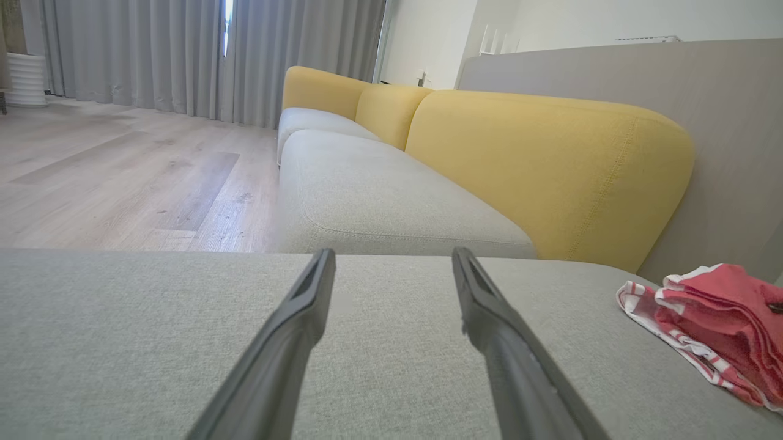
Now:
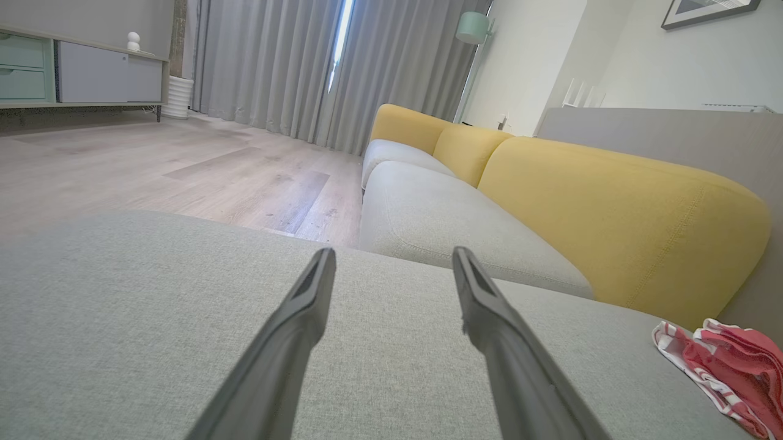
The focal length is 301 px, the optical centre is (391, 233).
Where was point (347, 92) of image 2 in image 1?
[247, 56]
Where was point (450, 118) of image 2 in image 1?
[368, 78]
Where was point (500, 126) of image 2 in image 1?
[420, 82]
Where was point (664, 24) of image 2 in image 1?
out of view
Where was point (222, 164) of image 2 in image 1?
[95, 157]
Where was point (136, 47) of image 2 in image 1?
out of view
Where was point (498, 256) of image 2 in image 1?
[434, 226]
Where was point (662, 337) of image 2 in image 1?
[627, 298]
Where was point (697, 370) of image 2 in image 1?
[673, 333]
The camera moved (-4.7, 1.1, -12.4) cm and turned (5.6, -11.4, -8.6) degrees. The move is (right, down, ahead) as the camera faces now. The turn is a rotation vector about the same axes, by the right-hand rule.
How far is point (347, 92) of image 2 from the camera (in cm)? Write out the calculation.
Same point in image 1: (247, 56)
Lens distortion: small
With the camera's turn undone = (247, 56) rotated by (-5.6, 11.4, 8.6) degrees = (342, 90)
Disparity in x = 342 - 347 = -5 px, too small to triangulate
Depth by eye ≈ 340.5 cm
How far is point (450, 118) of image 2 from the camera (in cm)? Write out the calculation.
Same point in image 1: (368, 78)
Lens distortion: small
With the camera's turn undone = (368, 78) rotated by (-5.6, 11.4, 8.6) degrees = (448, 115)
Disparity in y = 115 - 118 = -3 px, too small to triangulate
Depth by eye ≈ 359.5 cm
